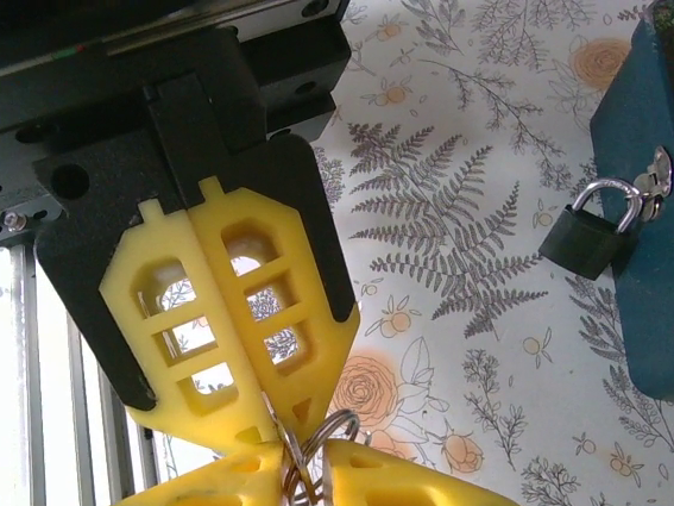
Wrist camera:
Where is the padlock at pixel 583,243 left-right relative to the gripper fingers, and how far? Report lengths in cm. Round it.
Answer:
right: 14 cm
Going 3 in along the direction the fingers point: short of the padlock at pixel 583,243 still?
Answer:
yes
